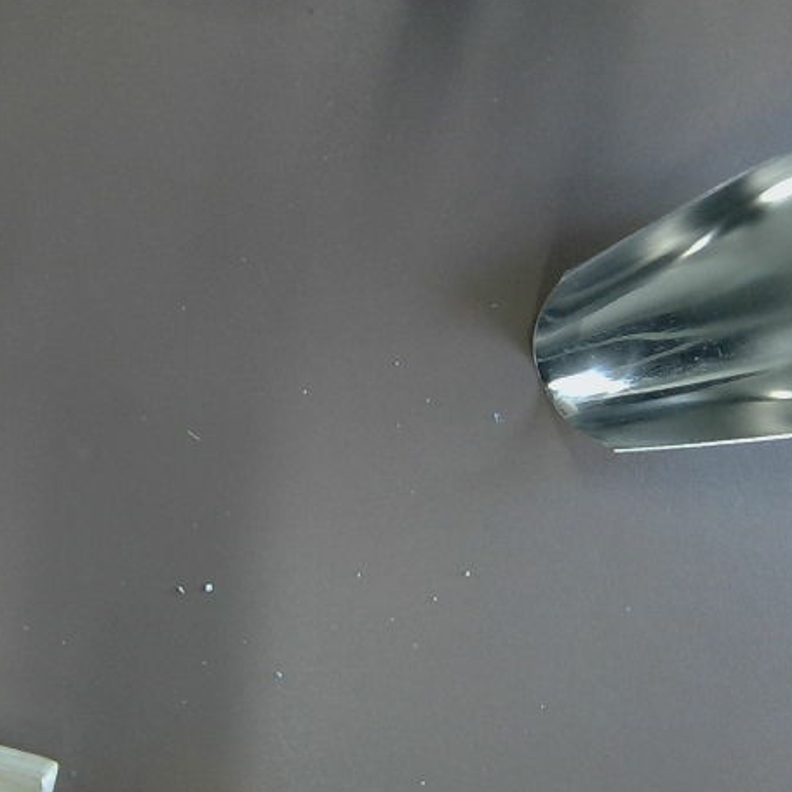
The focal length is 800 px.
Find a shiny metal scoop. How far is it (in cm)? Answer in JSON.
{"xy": [714, 329], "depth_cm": 29.5}
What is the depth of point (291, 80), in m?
0.31
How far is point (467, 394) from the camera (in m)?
0.31
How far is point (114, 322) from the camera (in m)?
0.31
